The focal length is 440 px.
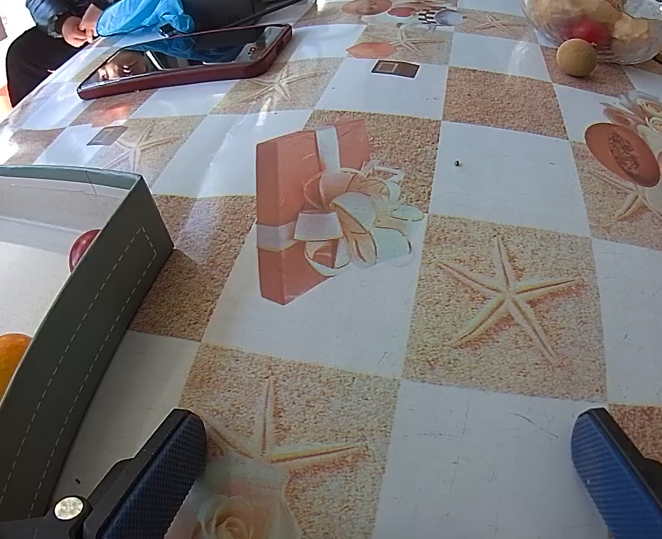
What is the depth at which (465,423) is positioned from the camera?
10.7 cm

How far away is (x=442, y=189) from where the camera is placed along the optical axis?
16.4 cm

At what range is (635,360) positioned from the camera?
10.9 centimetres

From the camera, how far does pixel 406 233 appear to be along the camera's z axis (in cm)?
15.2

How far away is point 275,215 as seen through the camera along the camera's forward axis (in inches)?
6.46

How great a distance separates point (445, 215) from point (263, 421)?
0.10m

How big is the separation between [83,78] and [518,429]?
0.39 metres

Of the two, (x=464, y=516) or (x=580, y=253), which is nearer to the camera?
(x=464, y=516)

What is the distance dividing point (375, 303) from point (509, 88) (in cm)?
16.0

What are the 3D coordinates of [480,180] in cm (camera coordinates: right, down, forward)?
(5.9, -3.6, 16.6)

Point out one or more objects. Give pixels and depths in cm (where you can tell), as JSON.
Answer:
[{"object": "red fruit", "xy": [82, 247]}, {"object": "open box", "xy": [116, 276], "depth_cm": 13.2}, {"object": "brownish round fruit", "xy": [576, 58], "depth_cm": 21.1}]

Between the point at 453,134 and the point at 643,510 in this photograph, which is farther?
the point at 453,134

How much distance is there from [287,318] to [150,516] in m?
0.07

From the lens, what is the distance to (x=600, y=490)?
78mm

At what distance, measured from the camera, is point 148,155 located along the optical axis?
207mm

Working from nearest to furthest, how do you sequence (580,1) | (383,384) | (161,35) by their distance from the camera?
(383,384)
(580,1)
(161,35)

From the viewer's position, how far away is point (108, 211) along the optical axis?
15.6 centimetres

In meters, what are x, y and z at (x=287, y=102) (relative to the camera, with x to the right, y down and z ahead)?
(-0.024, -0.088, 0.219)
